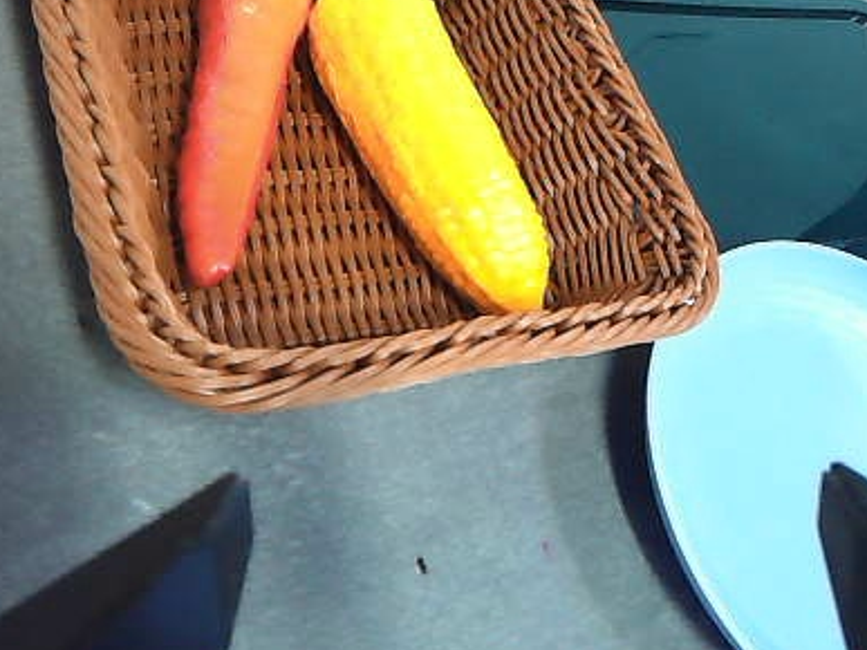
[request] Going to the corn and then back again, does the gripper move leftward first, in the camera's view? Format: JSON
[reply] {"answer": "yes"}
[request] If the gripper moves right in the camera's view, relative to the corn is it heading away from it or toward it? Format: JSON
[reply] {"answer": "away from it"}
